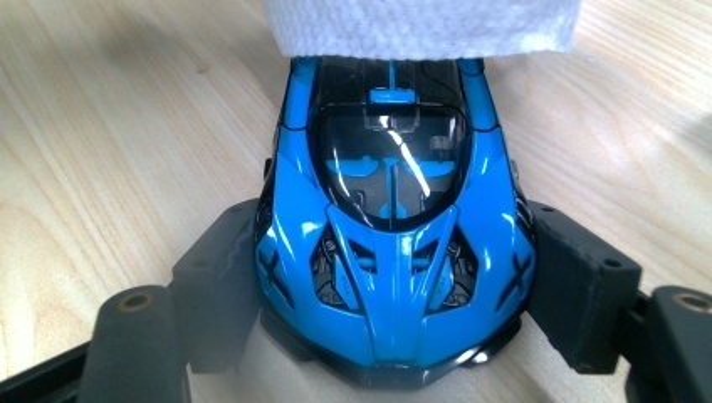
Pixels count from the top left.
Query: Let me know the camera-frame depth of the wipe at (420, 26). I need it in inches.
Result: about 3.9 in
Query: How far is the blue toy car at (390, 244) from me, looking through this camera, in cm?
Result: about 7.4 cm
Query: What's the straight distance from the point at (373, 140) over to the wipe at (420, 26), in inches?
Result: about 1.6 in
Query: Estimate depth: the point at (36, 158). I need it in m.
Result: about 0.128 m
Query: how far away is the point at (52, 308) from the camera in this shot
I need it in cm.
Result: about 10.1 cm
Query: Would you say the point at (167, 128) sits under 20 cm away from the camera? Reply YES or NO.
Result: YES
